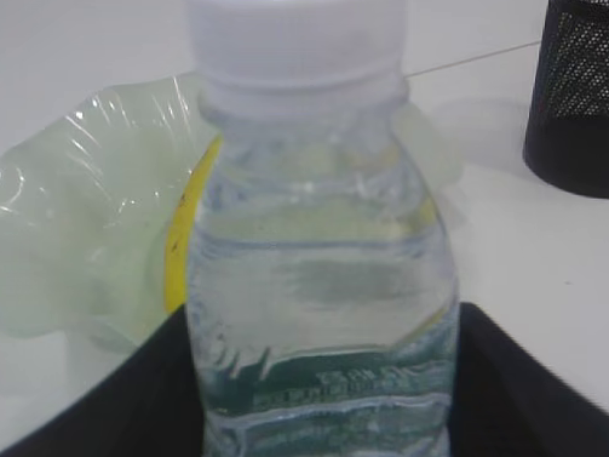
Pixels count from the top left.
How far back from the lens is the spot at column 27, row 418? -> The spot at column 27, row 418 sits about 246 millimeters away.
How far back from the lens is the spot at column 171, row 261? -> The spot at column 171, row 261 sits about 233 millimeters away.
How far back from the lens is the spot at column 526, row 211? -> The spot at column 526, row 211 sits about 318 millimeters away.
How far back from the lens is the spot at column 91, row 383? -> The spot at column 91, row 383 sits about 256 millimeters away.
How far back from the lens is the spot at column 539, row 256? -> The spot at column 539, row 256 sits about 291 millimeters away.
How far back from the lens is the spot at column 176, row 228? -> The spot at column 176, row 228 sits about 249 millimeters away.
